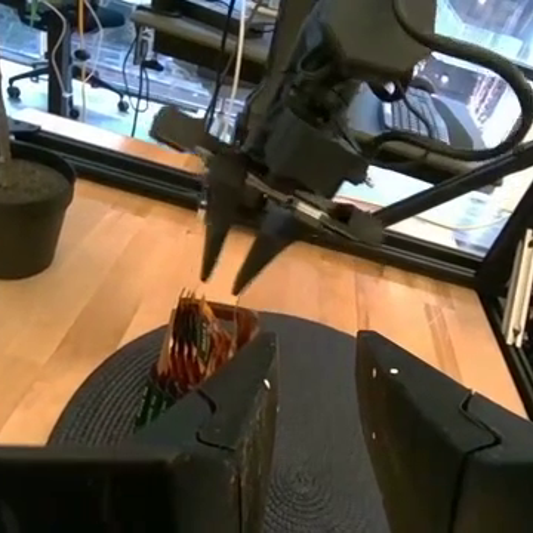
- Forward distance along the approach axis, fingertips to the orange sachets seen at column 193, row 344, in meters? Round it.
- 0.22 m.
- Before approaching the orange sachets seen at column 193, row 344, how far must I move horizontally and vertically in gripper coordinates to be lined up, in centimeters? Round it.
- To center the orange sachets seen at column 193, row 344 on the tool axis, the gripper moves 7 cm left and 12 cm down.
